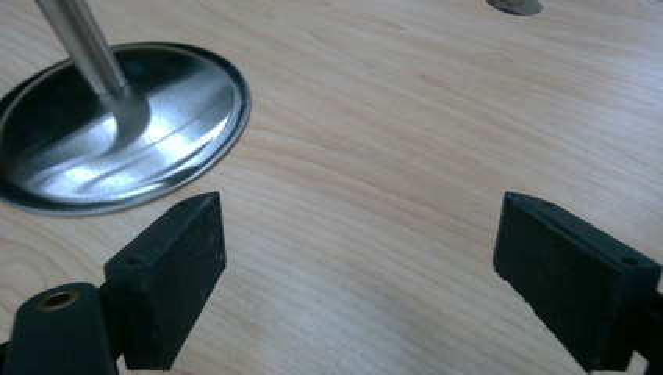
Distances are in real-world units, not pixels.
As the crow flies, point (216, 185) to point (114, 221) is 5 centimetres.
Point (211, 75) sits deeper in the scene than point (94, 197), by 5 centimetres.
The depth of point (216, 185) is 17 centimetres.
Of point (113, 42) and point (465, 264), the camera is farther from point (113, 42).
Seen from the camera, point (412, 139) lies at a depth of 20 centimetres.
The actual distance between point (412, 139) and point (465, 264) is close to 8 centimetres.
